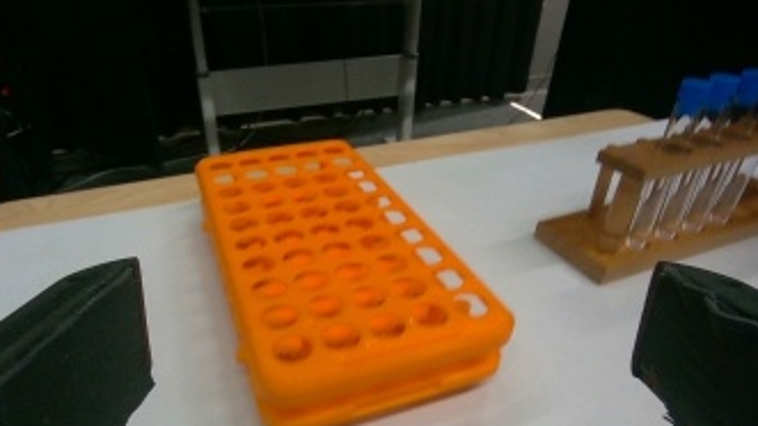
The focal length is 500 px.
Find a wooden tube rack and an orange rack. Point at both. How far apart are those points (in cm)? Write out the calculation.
Wooden tube rack: pixel (585, 234), depth ≈ 36.0 cm
Orange rack: pixel (374, 326), depth ≈ 23.5 cm
Gap across the image ≈ 16.9 cm
Depth gap = 36.0 - 23.5 = 12.5 cm
Distance = √(gap across the image² + depth gap²) = √(16.9² + 12.5²) = 21.0 cm
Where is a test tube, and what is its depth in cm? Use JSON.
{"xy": [692, 92], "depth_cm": 29.8}
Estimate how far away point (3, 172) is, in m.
1.282
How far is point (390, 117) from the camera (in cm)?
238.3
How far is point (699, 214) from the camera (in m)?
0.363
